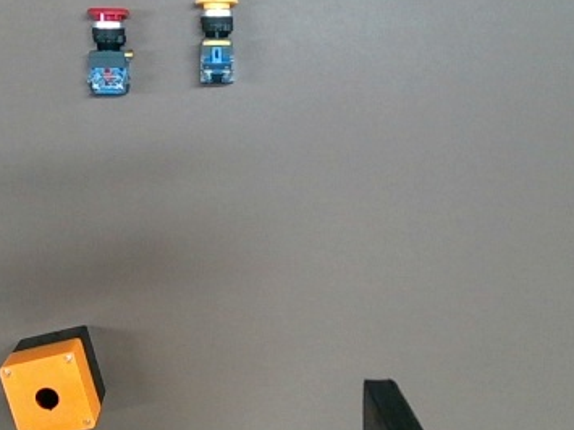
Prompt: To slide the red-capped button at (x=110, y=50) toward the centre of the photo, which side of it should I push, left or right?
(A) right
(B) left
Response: B

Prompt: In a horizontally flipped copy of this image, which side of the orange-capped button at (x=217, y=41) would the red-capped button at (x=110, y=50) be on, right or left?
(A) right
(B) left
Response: A

